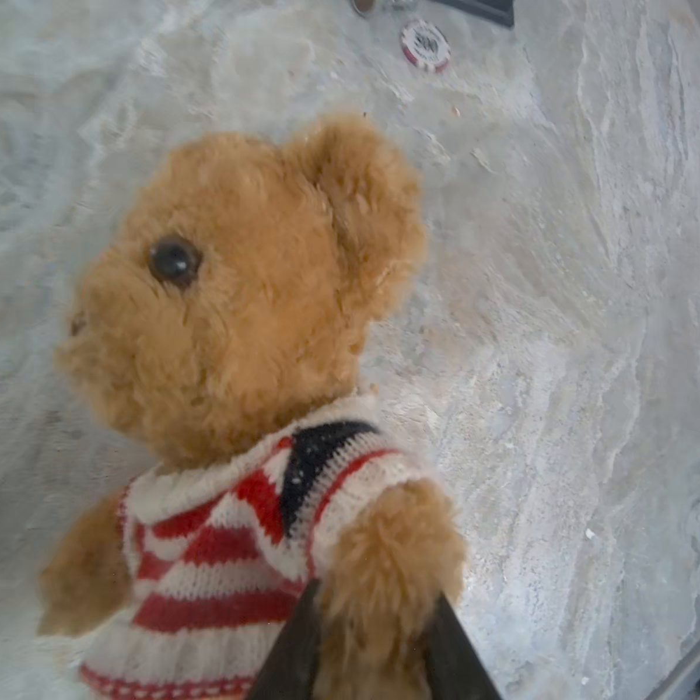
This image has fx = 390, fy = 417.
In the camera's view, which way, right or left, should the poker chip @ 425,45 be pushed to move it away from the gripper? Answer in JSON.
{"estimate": "right"}
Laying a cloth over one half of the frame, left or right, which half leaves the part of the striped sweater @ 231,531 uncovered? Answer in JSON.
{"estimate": "right"}
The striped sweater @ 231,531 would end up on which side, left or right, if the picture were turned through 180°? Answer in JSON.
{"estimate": "right"}
